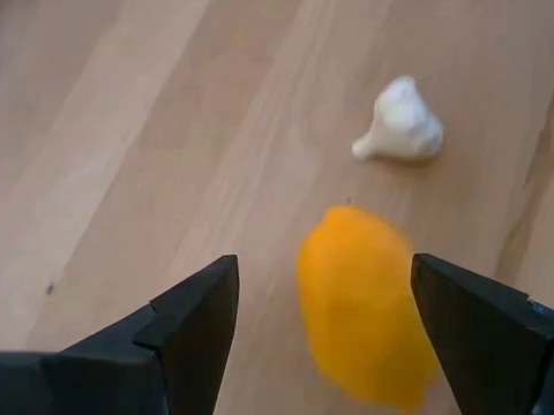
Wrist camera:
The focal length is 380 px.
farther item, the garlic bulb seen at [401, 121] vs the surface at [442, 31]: the surface at [442, 31]
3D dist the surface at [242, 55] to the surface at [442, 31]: 10.8 cm
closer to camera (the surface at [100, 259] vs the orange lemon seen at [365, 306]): the orange lemon seen at [365, 306]
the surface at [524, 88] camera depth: 18.7 cm
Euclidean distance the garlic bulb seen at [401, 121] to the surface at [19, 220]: 19.0 cm
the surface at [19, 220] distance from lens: 19.0 cm
